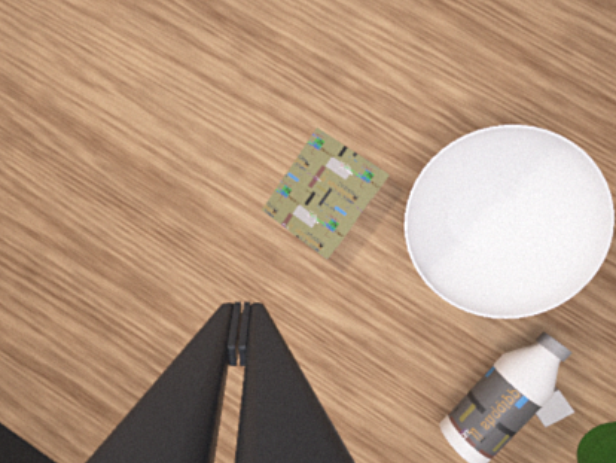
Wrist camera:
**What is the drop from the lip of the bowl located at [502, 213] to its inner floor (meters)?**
0.060

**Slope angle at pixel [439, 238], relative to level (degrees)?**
36

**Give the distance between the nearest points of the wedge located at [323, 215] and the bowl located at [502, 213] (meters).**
0.037

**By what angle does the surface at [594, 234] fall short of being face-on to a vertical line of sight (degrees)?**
63

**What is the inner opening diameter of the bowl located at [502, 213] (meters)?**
0.182

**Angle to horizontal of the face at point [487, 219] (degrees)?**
0

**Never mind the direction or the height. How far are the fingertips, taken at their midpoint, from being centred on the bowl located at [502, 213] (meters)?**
0.183

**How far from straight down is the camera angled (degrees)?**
10

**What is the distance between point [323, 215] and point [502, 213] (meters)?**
0.196

